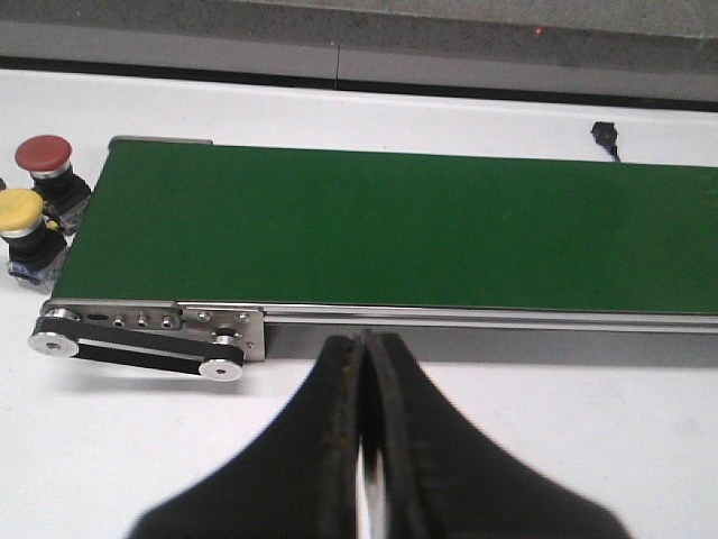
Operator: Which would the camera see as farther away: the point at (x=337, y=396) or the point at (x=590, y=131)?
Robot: The point at (x=590, y=131).
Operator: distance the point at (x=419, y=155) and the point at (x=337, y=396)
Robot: 14.8 in.
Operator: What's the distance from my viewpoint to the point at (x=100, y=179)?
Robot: 15.9 in.
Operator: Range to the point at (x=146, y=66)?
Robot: 23.8 in.
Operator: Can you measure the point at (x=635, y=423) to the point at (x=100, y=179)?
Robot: 16.6 in.
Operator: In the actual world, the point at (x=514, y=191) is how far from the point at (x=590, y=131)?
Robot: 9.1 in.
